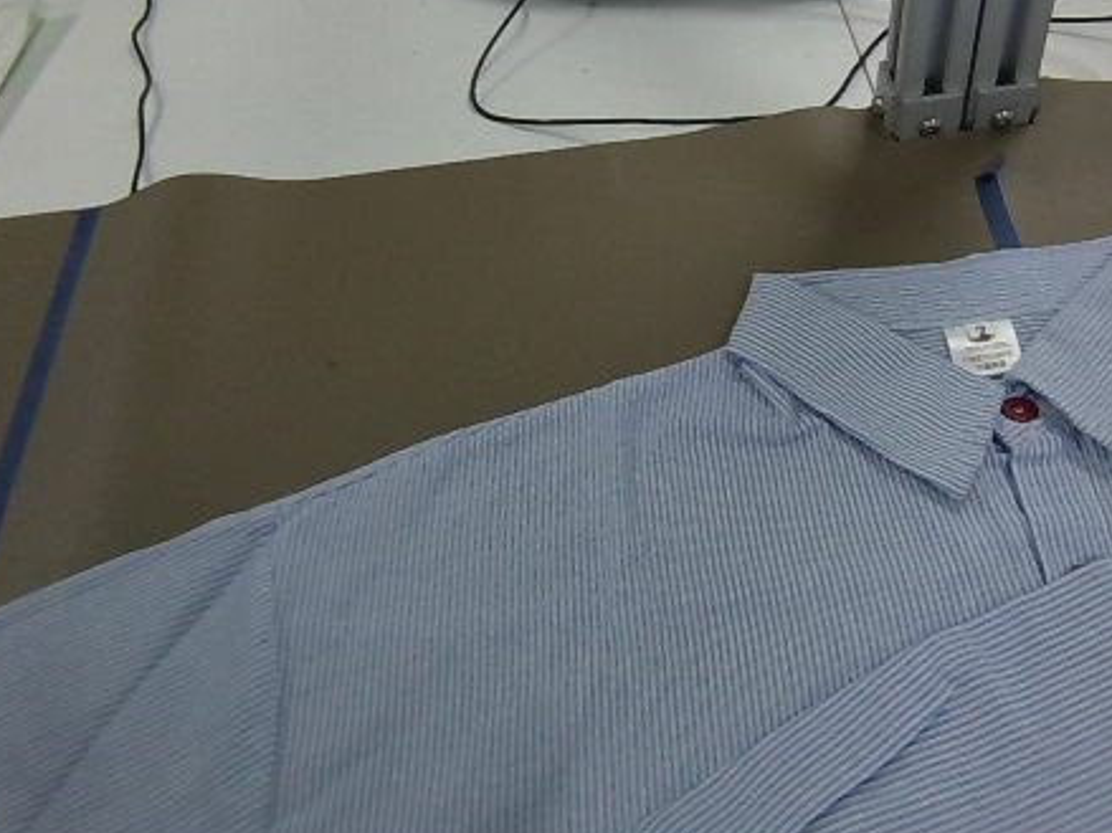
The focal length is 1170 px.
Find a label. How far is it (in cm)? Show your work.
Pixel: (986, 348)
Edge pixels: (950, 353), (1020, 345)
Apparent span = sqrt((1020 - 950)^2 + (353 - 345)^2) = 70 px
Actual span ≈ 2.7 cm
Distance = focal length * actual span / apparent span = 1170 * 2.7 / 70 = 45.1 cm
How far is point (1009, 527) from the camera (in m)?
0.394
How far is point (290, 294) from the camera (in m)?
0.489
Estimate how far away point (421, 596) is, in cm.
39.1
